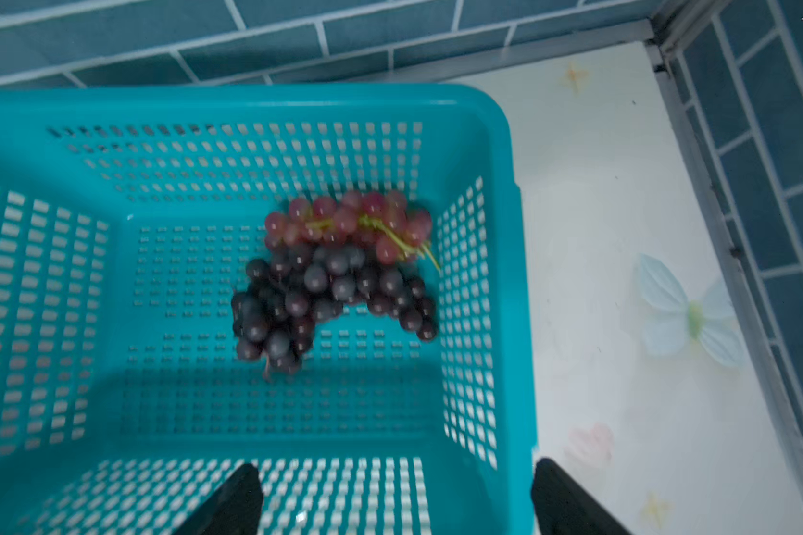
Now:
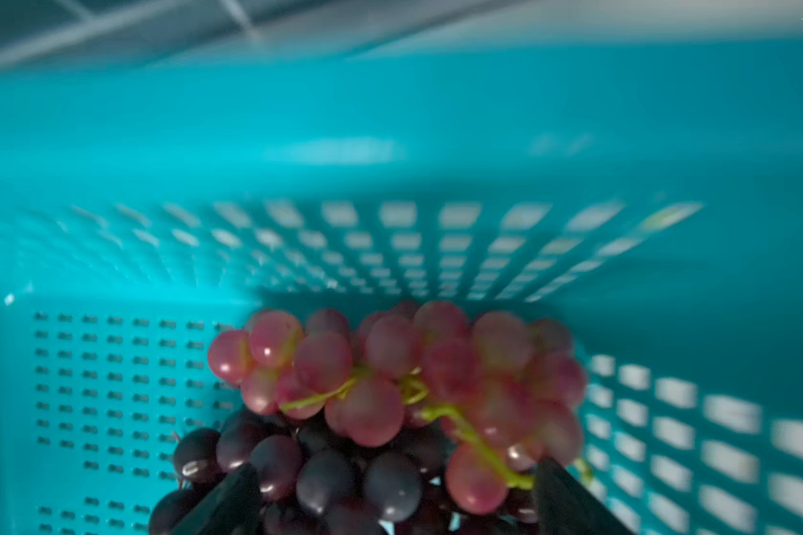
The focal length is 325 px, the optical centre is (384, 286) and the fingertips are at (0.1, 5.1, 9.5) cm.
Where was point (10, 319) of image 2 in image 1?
[127, 230]
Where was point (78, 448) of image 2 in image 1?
[161, 306]
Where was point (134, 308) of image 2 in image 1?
[206, 221]
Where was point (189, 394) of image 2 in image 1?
[237, 267]
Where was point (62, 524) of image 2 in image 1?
[145, 356]
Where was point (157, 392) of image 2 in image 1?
[218, 268]
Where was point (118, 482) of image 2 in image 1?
[188, 323]
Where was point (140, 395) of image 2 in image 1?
[207, 270]
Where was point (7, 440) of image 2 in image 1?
[114, 305]
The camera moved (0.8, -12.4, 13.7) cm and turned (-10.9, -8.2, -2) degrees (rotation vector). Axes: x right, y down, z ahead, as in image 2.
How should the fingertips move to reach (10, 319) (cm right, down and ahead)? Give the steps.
In image 1: (127, 230)
Lens distortion: small
With the camera's turn undone = (127, 230) rotated by (10.9, 8.2, 2) degrees = (188, 164)
Shift in x = 188 − 10 = 178 px
Pixels from centre = 188 − 384 = -196 px
Depth = (focal length × move right − pixels from centre × move ahead) ÷ shift = (325 × 0.8 − (-196) × 13.7) ÷ 178 = (260 − (-2685.2)) ÷ 178 = 2945.2 ÷ 178 = 16.5 cm
Right of the camera ≈ -19.1 cm
Down from the camera ≈ 1.5 cm
Offset = (right, down, depth) − fingertips = (-19.1, 1.5, 16.5) − (0.1, 5.1, 9.5) = (-19.2, -3.6, 7.0) cm
If I closed now, would that point be between the fingertips? no
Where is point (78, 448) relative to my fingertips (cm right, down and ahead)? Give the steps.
In image 1: (161, 306)
Lens distortion: small
With the camera's turn undone = (161, 306) rotated by (10.9, 8.2, 2) degrees = (223, 238)
Shift in y = 238 − 448 = -210 px
Pixels from centre = 238 − 286 = -48 px
Depth = (focal length × move down − pixels from centre × move ahead) ÷ shift = (325 × (-12.4) − (-48) × 13.7) ÷ (-210) = (-4030 − (-657.6)) ÷ (-210) = -3372.4 ÷ (-210) = 16.1 cm
Right of the camera ≈ -15.3 cm
Down from the camera ≈ 7.5 cm
Offset = (right, down, depth) − fingertips = (-15.3, 7.5, 16.1) − (0.1, 5.1, 9.5) = (-15.4, 2.4, 6.6) cm
If I closed now, would that point be between the fingertips? no
